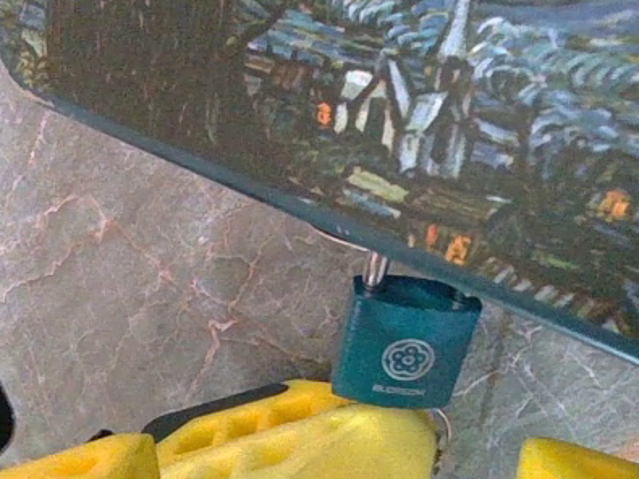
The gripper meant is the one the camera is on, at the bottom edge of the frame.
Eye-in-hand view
Query: right shift needed to reach the padlock at (405, 345)?
A: No B: Yes
Result: B
Query: Need depth of the blue painted tin at (461, 57) from the camera.
A: 6.6 centimetres B: 12.5 centimetres
Result: A
Query: How far forward, along the gripper's axis, is the padlock at (405, 345) from the tips of the jaws?
A: 2.9 centimetres B: 1.3 centimetres
Result: A
Query: For alignment with the blue painted tin at (461, 57), would you move the gripper left or right?
A: left B: right
Result: B
